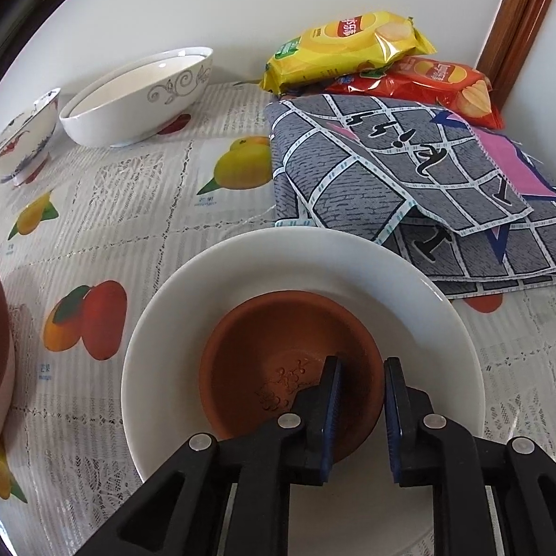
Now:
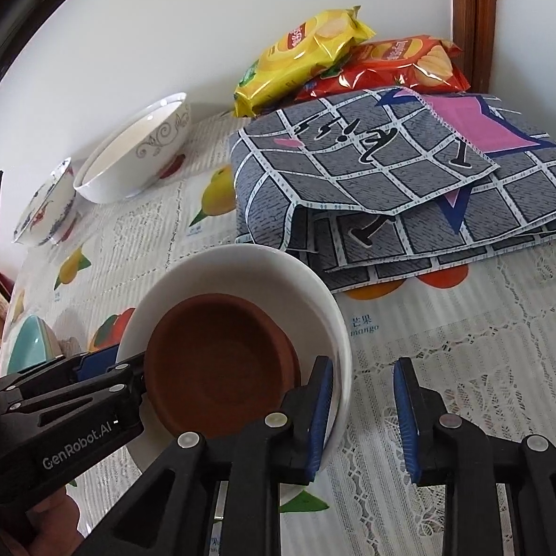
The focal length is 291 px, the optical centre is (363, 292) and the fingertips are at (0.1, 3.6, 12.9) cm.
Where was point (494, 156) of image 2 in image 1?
[528, 199]
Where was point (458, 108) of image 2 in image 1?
[497, 145]
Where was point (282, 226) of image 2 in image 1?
[382, 222]
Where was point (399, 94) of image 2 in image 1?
[451, 117]
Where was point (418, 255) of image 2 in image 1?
[472, 279]
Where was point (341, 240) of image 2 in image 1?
[407, 250]
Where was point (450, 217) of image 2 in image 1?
[495, 248]
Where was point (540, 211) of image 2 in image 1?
out of view
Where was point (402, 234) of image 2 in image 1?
[458, 256]
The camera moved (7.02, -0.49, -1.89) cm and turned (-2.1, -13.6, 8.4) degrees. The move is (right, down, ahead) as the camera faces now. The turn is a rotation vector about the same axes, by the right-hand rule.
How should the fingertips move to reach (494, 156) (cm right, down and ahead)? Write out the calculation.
In image 1: (528, 199)
Lens distortion: too large to triangulate
Depth by eye ≈ 18.5 cm
Right of the camera ≈ 9.8 cm
Down from the camera ≈ -10.3 cm
From the fingertips = (right, down, depth) - fingertips = (9.8, -10.3, 18.5) - (0.1, 3.6, 12.9) = (9.7, -13.9, 5.6) cm
If I closed now, would that point be between the fingertips? no
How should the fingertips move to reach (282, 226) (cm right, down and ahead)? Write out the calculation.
In image 1: (382, 222)
Lens distortion: small
Corrected for the turn = (382, 222) rotated by (2.1, 13.6, -8.4) degrees = (442, 200)
Disparity in x = 442 - 282 = 160 px
Pixels from centre = 442 - 363 = 79 px
Depth = (focal length · move right - pixels from centre · move ahead) / disparity = (291 · 7.02 - 79 · (-1.89)) / 160 = (2042.82 - (-149.31)) / 160 = 2192.13 / 160 = 13.7 cm
Right of the camera ≈ -4.0 cm
Down from the camera ≈ -3.3 cm
From the fingertips = (right, down, depth) - fingertips = (-4.0, -3.3, 13.7) - (0.1, 3.6, 12.9) = (-4.1, -6.9, 0.8) cm
If I closed now, would that point be between the fingertips? no
